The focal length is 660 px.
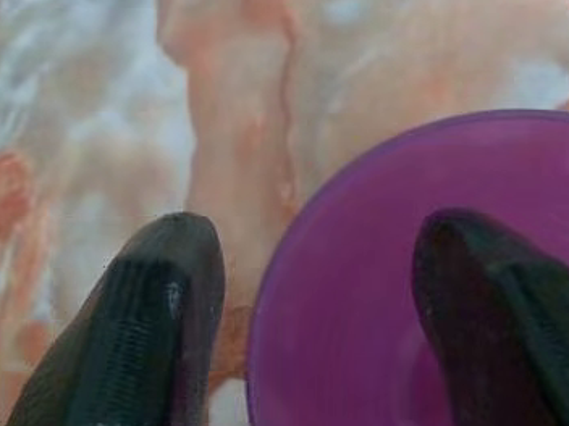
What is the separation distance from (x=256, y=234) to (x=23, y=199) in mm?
91

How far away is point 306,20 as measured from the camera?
21.8 cm

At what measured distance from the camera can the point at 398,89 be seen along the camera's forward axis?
7.82 inches

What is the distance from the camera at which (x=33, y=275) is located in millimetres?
216

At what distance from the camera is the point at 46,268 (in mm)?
215

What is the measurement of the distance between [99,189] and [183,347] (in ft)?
0.529

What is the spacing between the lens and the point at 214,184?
0.678ft

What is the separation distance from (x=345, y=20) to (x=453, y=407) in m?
0.153

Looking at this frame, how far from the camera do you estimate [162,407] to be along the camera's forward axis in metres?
0.061

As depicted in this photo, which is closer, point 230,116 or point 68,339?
point 68,339

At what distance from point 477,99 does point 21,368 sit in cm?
16.2

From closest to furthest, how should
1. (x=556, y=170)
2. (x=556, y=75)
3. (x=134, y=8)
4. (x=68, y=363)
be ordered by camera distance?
(x=68, y=363) < (x=556, y=170) < (x=556, y=75) < (x=134, y=8)

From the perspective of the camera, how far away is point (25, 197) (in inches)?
8.99

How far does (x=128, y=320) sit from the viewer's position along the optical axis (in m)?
0.068

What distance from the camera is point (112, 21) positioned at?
246 millimetres

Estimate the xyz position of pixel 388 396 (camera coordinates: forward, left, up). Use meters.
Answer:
(0.099, -0.015, -0.027)

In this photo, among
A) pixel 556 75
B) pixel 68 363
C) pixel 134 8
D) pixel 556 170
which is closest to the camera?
pixel 68 363

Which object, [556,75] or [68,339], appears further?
[556,75]

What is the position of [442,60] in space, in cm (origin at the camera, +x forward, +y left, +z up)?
(19.8, -4.7, 4.6)

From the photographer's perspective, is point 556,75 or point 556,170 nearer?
point 556,170

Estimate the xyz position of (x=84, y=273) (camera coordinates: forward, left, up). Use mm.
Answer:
(209, 65, -20)

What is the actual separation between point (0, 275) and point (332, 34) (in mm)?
138

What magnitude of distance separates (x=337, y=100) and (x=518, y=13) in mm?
60
